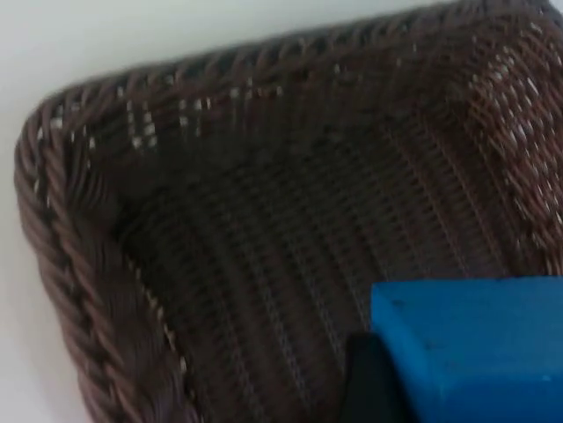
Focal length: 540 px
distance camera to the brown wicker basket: 25.8 cm
